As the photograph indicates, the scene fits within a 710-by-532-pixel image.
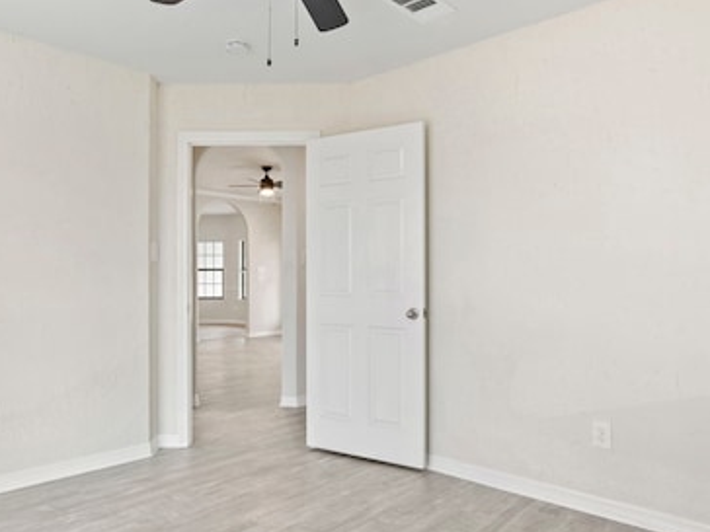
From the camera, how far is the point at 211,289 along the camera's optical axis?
1281 cm

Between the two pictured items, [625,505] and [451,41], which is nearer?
[625,505]

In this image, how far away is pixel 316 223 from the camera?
4174 millimetres

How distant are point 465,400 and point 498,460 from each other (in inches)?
14.9

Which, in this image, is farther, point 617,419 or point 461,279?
point 461,279

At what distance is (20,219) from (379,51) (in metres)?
2.35

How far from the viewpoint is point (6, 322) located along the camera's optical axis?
319 cm

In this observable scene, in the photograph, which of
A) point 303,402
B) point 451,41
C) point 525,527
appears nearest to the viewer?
point 525,527

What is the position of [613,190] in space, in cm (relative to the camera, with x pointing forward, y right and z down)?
(317, 127, -38)

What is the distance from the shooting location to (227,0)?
115 inches

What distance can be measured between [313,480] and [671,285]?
2128mm

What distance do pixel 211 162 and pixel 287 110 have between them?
3576 mm

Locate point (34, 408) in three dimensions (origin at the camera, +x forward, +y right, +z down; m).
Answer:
(3.30, -1.87, 0.83)

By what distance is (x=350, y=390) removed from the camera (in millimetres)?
4012

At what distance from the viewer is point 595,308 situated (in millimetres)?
3205

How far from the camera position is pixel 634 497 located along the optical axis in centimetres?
304

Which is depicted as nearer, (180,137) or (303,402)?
(180,137)

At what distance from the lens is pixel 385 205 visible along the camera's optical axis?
12.8 feet

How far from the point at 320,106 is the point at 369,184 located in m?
0.76

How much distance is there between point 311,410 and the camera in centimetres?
412

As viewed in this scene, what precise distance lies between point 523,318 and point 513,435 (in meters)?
0.66

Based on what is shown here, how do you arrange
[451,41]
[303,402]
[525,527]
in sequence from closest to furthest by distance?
1. [525,527]
2. [451,41]
3. [303,402]

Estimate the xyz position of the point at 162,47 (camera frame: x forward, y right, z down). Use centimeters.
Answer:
(346, -115, -129)
